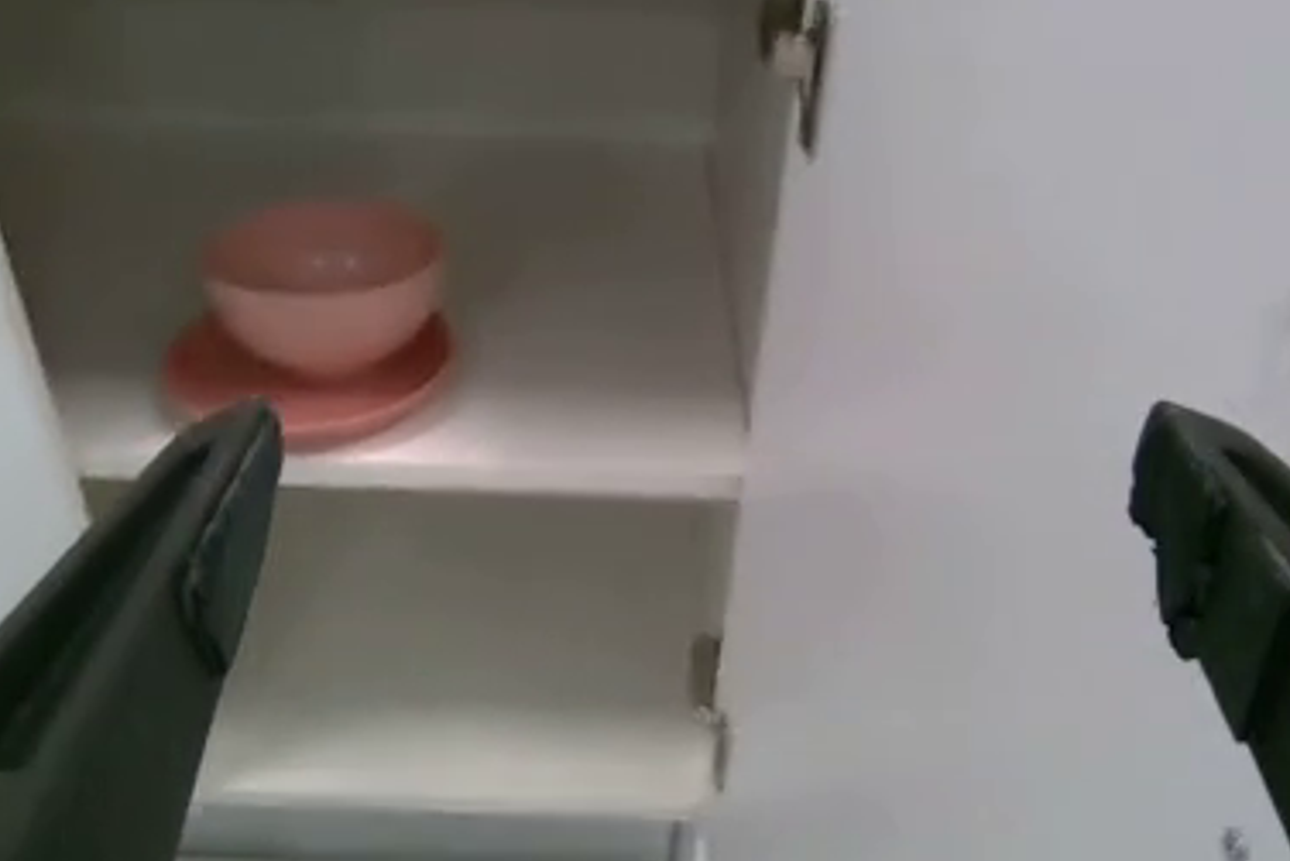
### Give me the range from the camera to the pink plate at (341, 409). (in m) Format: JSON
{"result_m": 0.624}

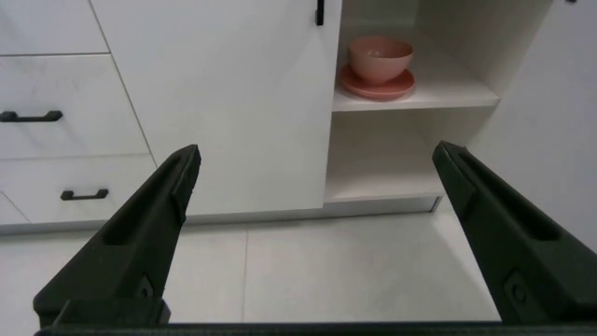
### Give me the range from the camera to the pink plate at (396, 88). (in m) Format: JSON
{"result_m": 0.672}

